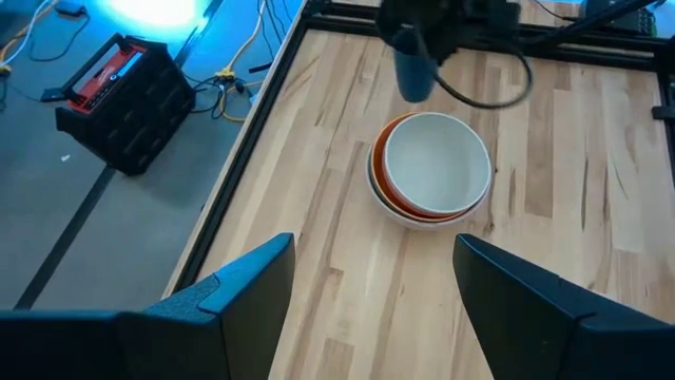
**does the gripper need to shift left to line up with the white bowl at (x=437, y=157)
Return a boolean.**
False

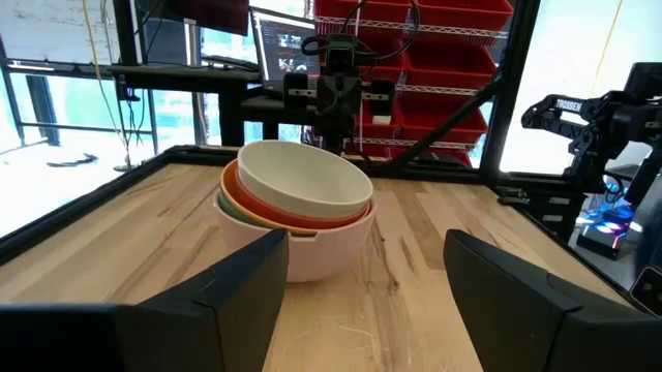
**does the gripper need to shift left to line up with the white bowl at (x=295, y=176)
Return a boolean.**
True

